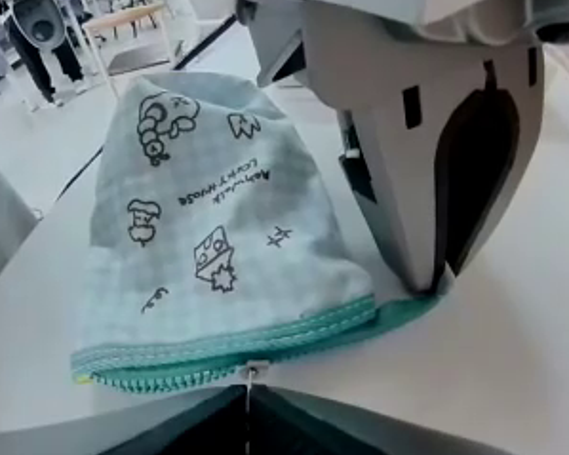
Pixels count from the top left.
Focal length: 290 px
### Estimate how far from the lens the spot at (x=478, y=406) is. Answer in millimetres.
roughly 111 millimetres

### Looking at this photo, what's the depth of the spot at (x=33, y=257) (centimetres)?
roughly 15.9 centimetres

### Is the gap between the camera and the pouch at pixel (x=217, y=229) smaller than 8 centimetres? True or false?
false

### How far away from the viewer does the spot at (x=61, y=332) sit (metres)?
roughly 0.129 metres

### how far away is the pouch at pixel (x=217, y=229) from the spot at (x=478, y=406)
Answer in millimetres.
roughly 154 millimetres

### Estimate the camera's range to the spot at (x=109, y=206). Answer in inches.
roughly 5.6 inches

